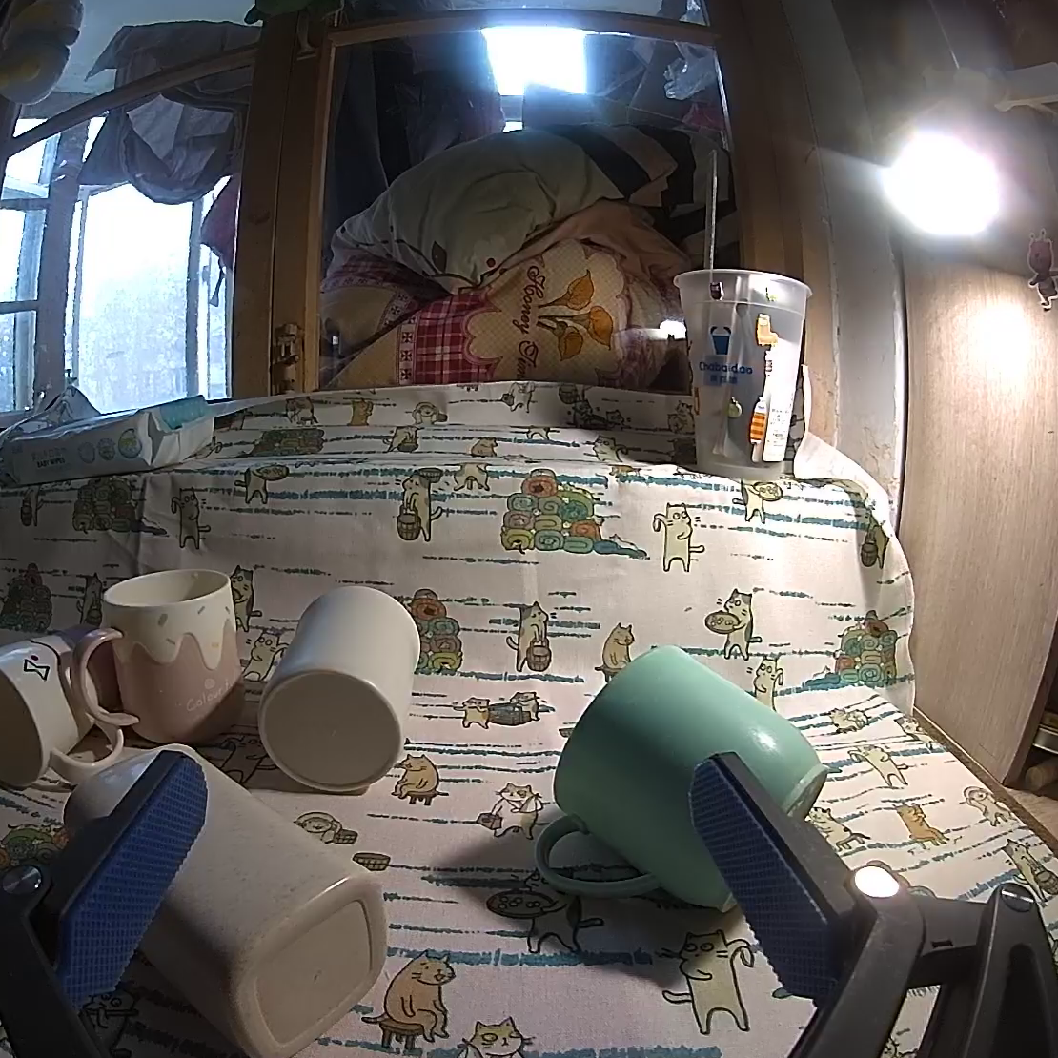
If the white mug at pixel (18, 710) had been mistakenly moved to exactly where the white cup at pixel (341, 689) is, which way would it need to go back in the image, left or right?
left

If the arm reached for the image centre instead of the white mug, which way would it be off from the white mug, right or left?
right

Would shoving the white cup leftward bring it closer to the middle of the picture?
no

